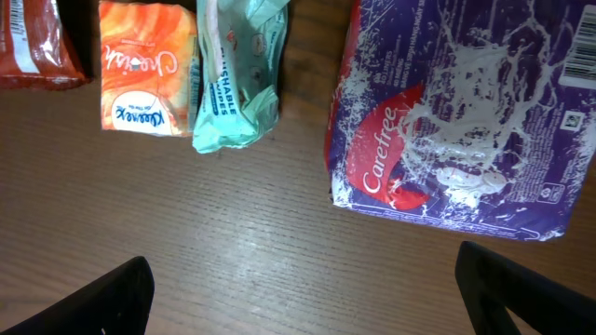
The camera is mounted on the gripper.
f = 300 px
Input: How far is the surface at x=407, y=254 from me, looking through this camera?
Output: Around 20.6cm.
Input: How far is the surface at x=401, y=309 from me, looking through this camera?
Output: Around 21.3cm.
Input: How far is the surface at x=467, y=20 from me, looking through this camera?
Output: Around 12.6cm.
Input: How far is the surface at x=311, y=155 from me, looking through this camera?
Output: Around 19.9cm.
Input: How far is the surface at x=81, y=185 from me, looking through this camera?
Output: Around 21.4cm.
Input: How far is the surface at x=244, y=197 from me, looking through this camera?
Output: Around 20.8cm.
